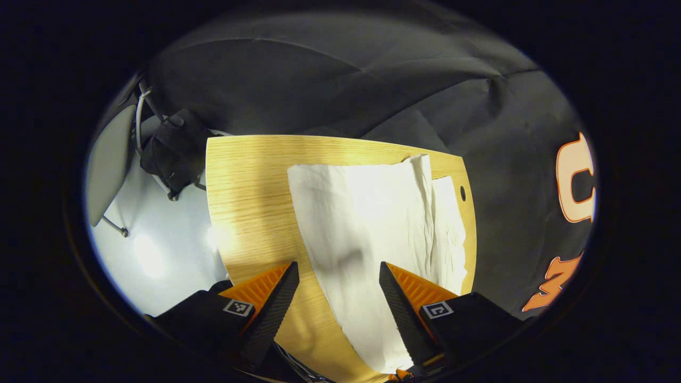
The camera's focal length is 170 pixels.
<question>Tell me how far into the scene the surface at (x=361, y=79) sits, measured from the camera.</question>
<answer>419 mm, roughly.</answer>
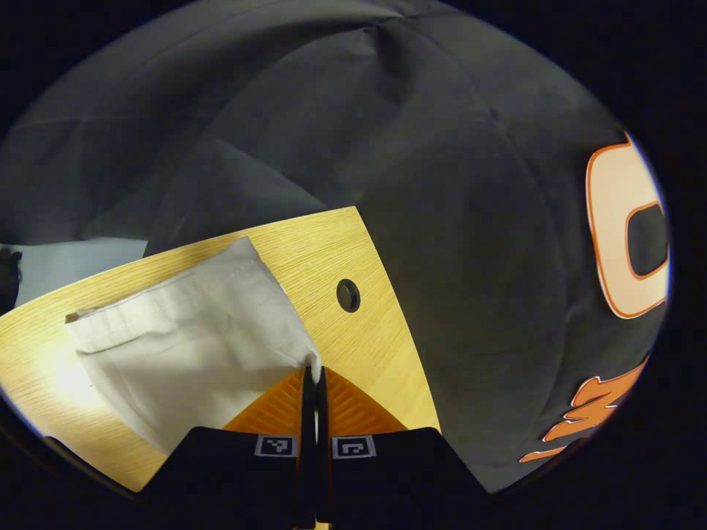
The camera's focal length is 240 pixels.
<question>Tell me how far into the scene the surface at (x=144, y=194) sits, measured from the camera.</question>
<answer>332 mm, roughly.</answer>
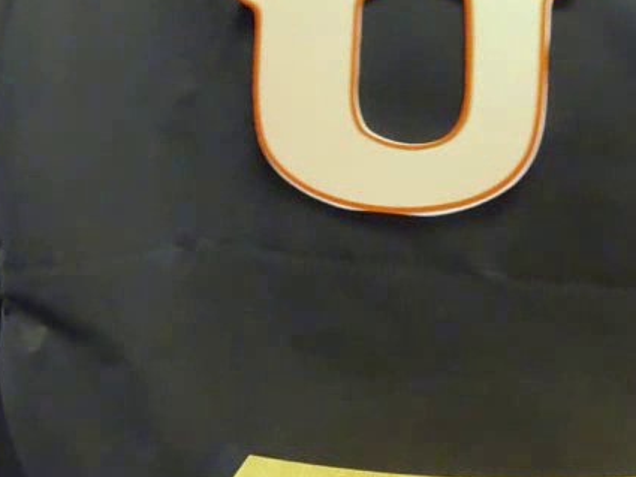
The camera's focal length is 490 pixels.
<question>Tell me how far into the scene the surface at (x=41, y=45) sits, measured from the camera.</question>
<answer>462 mm, roughly.</answer>
